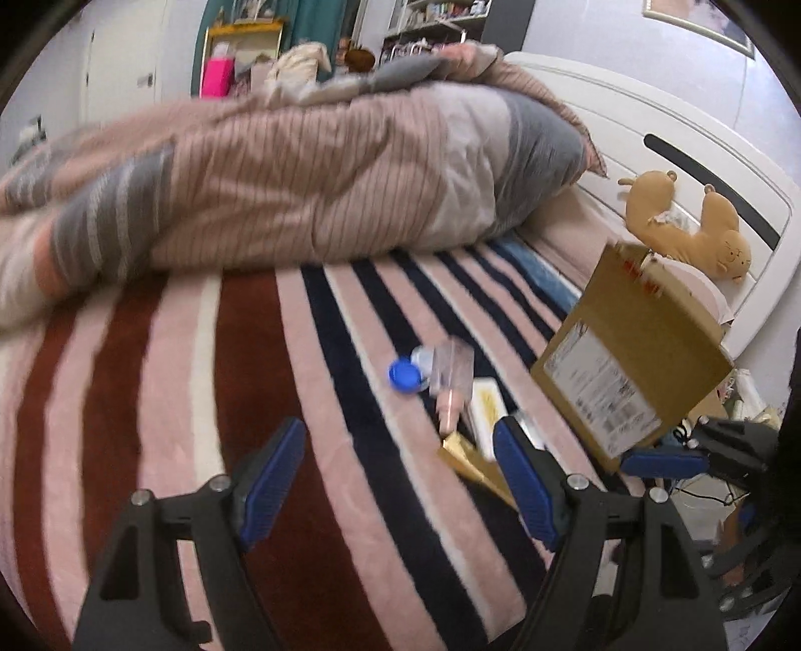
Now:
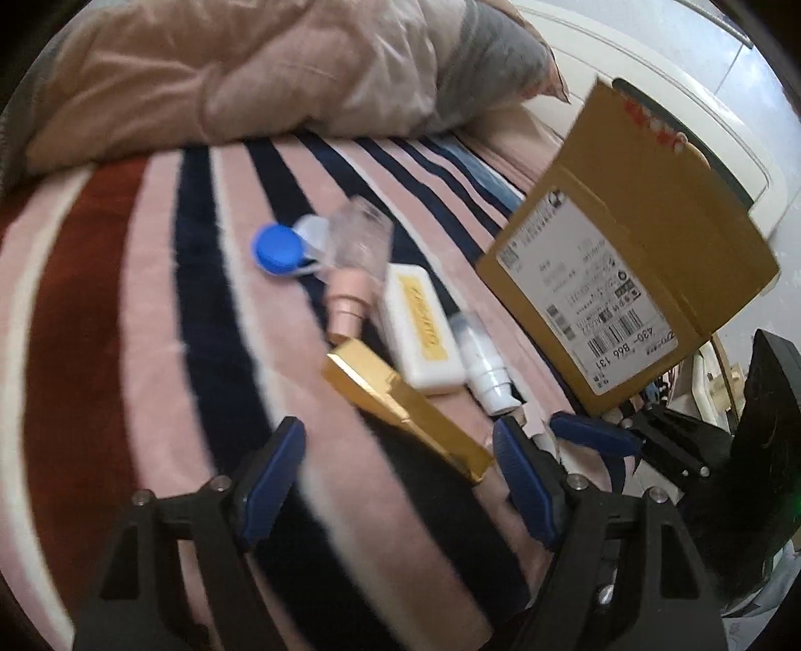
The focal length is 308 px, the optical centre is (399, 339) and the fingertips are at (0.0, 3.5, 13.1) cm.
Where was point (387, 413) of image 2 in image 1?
[474, 476]
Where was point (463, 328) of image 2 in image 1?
[519, 421]
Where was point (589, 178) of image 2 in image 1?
[601, 314]
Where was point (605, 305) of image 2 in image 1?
[612, 399]
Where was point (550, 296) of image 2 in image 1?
[578, 393]
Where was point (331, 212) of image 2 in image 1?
[434, 344]
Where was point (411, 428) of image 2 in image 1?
[486, 483]
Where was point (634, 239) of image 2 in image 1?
[630, 356]
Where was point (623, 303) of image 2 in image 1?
[624, 397]
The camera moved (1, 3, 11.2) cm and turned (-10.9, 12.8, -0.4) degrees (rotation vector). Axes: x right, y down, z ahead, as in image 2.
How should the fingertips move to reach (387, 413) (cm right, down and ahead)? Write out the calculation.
Same point in image 1: (474, 476)
Lens distortion: too large to triangulate
Depth by eye ≈ 13.0 cm
Right of the camera = (x - centre x) × depth / focal length = (387 - 399) × 13.0 / 308 = -0.5 cm
Down from the camera = (y - centre y) × depth / focal length = (413 - 339) × 13.0 / 308 = 3.1 cm
Offset = (right, down, depth) - fingertips = (-0.5, 3.1, 13.0) - (0.0, 3.5, 13.1) = (-0.5, -0.4, -0.1) cm
Between the fingers? yes
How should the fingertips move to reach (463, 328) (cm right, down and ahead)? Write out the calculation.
Same point in image 1: (519, 421)
Lens distortion: too large to triangulate
Depth by eye ≈ 17.3 cm
Right of the camera = (x - centre x) × depth / focal length = (463 - 399) × 17.3 / 308 = 3.6 cm
Down from the camera = (y - centre y) × depth / focal length = (328 - 339) × 17.3 / 308 = -0.6 cm
Offset = (right, down, depth) - fingertips = (3.6, -0.6, 17.3) - (0.0, 3.5, 13.1) = (3.6, -4.1, 4.2) cm
Between the fingers? no
